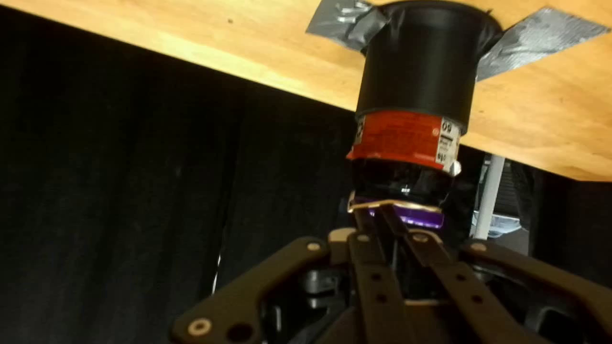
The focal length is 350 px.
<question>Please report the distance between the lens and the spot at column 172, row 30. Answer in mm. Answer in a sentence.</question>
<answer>It's about 330 mm away.</answer>
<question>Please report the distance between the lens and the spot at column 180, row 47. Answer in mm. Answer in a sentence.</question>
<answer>It's about 367 mm away.</answer>
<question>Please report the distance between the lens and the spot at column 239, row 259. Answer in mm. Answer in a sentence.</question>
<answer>It's about 683 mm away.</answer>
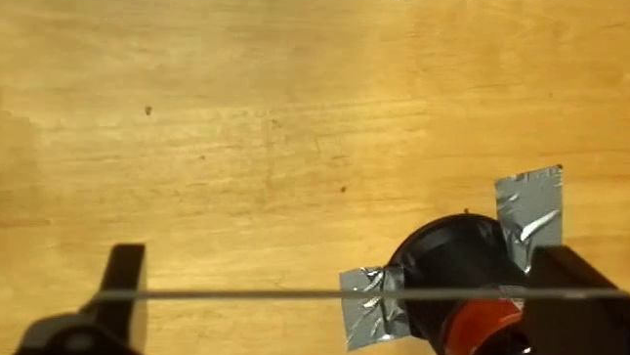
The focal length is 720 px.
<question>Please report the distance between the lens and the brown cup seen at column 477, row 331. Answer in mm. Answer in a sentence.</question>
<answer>It's about 452 mm away.</answer>
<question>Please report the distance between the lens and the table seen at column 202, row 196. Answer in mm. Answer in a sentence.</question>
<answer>It's about 468 mm away.</answer>
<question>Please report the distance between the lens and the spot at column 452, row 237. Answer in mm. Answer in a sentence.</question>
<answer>It's about 516 mm away.</answer>
